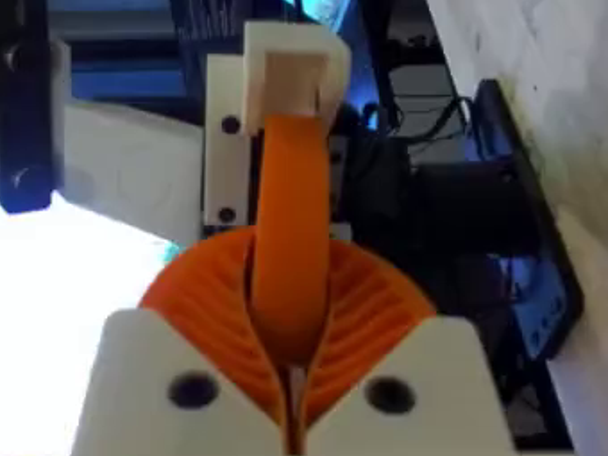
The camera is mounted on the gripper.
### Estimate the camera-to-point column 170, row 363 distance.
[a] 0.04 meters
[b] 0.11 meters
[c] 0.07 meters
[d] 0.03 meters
[b]

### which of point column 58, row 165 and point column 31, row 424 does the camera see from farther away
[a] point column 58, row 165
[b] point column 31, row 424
[b]

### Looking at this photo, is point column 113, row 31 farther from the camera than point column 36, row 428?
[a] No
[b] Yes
[b]

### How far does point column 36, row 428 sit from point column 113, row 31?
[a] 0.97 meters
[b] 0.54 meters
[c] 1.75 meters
[c]

